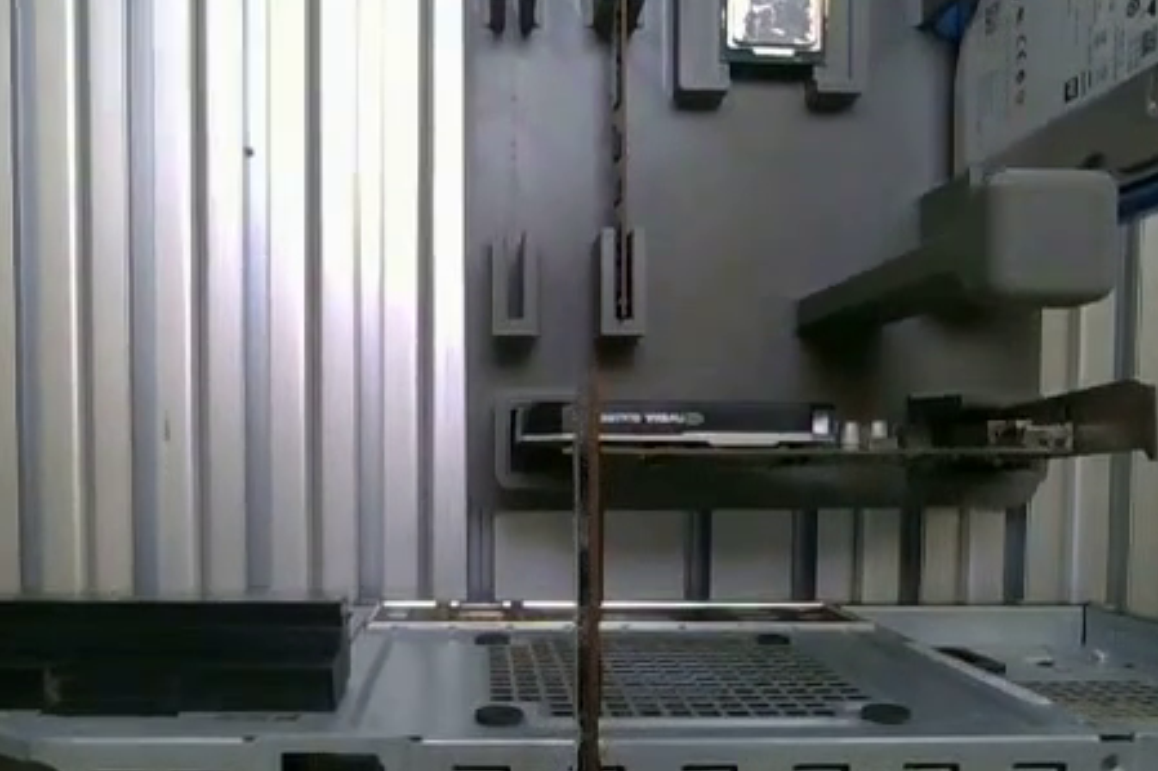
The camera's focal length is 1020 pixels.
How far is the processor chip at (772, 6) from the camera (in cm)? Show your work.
Actual span ≈ 3.3 cm
Opposite edges: (726, 5), (824, 9)
Span in the image = sqrt((824 - 726)^2 + (9 - 5)^2) = 98 px
Distance from the camera = focal length * actual span / span in the image = 1020 * 3.3 / 98 = 34.3 cm
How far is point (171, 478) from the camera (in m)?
0.355
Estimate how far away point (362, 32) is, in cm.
35.1
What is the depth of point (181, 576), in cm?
35.7
